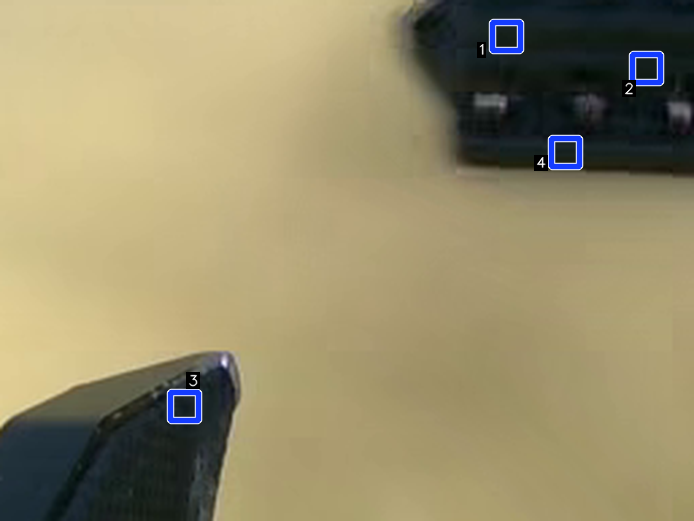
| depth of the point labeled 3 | 3.6 inches |
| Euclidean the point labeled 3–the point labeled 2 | 4.0 inches |
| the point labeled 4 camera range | 6.7 inches |
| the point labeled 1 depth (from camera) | 6.4 inches |
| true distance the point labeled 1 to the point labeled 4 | 0.9 inches |
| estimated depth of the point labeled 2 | 6.4 inches |
